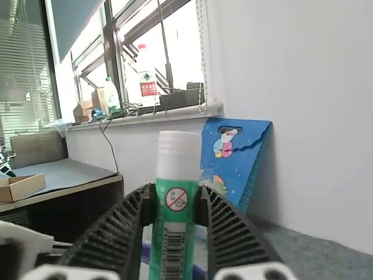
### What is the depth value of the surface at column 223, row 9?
603 millimeters

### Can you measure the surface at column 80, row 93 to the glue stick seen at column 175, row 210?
2334 millimeters

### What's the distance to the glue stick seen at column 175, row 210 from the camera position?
124 millimeters

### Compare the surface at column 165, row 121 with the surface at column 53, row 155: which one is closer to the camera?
The surface at column 165, row 121

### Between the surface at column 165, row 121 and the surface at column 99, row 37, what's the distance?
1153 millimeters

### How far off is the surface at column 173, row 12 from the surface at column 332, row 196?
826 millimeters

